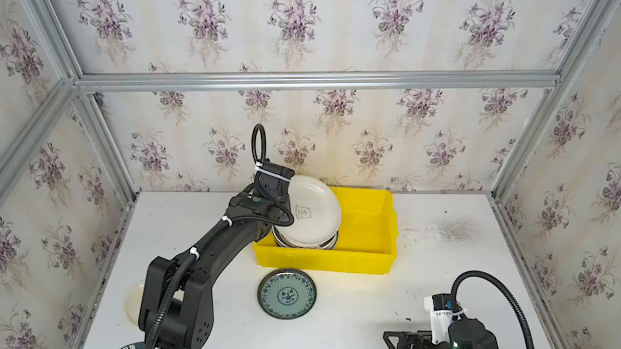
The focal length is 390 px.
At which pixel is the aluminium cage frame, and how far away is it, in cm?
(77, 85), 94.3 cm
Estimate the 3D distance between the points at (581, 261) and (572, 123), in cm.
34.7
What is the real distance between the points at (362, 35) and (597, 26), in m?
0.521
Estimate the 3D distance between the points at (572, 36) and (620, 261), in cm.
53.5
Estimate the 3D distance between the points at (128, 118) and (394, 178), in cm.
82.1
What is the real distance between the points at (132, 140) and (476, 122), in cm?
100.3
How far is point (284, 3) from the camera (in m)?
0.903
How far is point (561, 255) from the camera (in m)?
1.029
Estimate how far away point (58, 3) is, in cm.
90.0
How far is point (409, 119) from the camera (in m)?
1.119
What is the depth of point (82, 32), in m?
0.936
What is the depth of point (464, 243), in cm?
112.2
